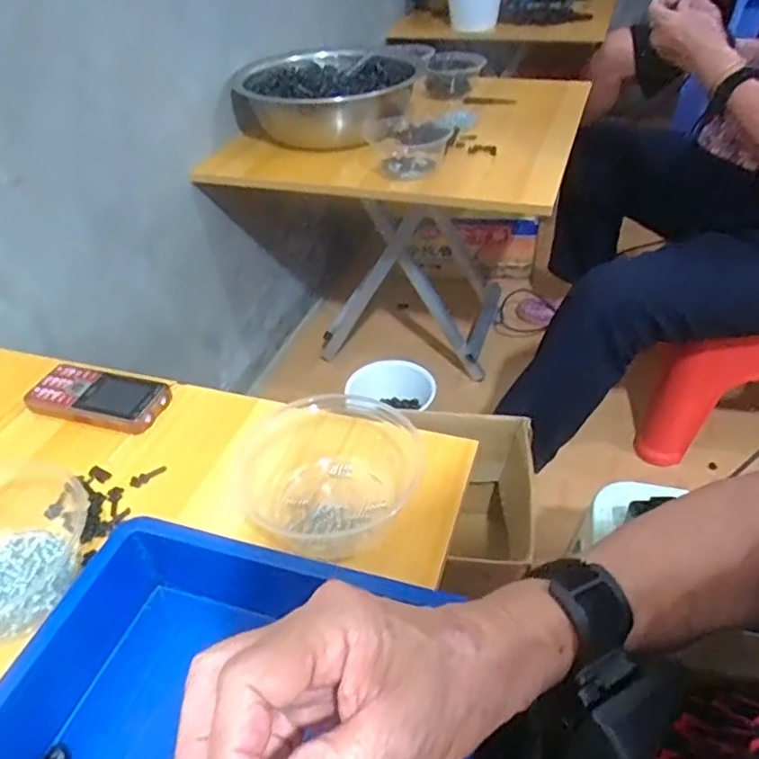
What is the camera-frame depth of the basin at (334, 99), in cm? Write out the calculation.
Edges: (233, 100), (412, 92)
Physical size across the line of sight ≈ 32.7 cm
Apparent size = √((412 − 233)² + (100 − 92)²) = 179 px
Focal length ≈ 630 px
Distance from the camera = focal length × physical size ÷ apparent size = 630 × 32.7 ÷ 179 = 115.1 cm
